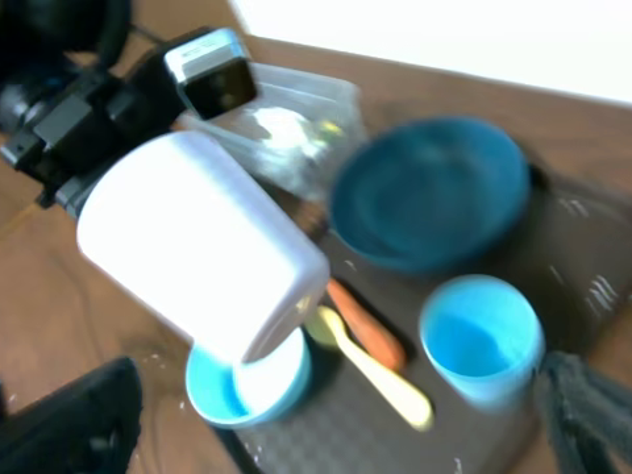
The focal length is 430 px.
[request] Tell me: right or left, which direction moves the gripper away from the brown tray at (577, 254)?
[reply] left
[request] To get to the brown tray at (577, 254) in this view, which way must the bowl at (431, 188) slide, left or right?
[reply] right
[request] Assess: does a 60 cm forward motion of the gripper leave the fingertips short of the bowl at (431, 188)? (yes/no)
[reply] no
